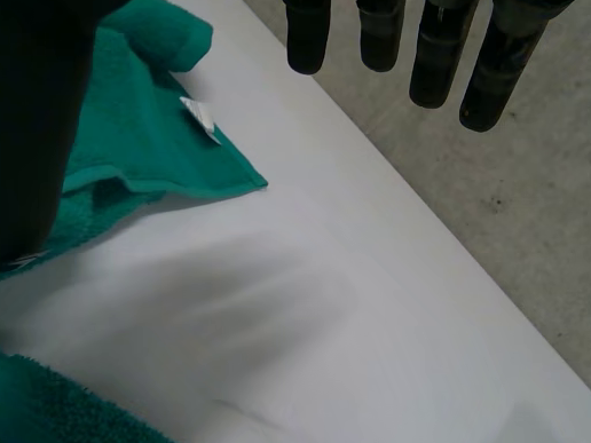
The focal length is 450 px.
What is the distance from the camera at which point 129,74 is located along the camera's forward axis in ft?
1.04

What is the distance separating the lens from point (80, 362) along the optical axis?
0.646ft

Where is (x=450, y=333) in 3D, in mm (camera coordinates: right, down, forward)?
(150, 109, 436)

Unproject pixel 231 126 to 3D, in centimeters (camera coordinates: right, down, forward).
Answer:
(-6.2, -9.2, 44.1)

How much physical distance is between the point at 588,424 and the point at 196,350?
1.622 ft

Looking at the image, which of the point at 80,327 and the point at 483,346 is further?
the point at 483,346

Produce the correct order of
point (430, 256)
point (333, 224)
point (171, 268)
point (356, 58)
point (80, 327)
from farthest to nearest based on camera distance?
point (356, 58) > point (430, 256) > point (333, 224) > point (171, 268) > point (80, 327)

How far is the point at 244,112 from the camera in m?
0.48

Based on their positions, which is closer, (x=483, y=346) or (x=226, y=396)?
(x=226, y=396)

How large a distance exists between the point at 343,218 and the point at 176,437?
0.29m

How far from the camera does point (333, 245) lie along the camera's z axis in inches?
16.08

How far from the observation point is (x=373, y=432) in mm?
280

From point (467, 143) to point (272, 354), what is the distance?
486 mm

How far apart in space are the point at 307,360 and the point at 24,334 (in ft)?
0.53

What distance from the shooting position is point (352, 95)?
724 millimetres

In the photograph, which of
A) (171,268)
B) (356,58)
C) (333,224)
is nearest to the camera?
(171,268)

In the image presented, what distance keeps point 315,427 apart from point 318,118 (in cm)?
45.8

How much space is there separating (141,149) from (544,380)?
0.50 meters

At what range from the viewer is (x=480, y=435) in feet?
1.15

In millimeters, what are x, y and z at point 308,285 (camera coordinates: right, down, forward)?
(10, 49, 343)

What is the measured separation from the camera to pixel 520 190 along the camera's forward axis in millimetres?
610

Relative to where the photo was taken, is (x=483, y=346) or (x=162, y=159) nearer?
(x=162, y=159)

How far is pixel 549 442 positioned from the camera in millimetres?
413
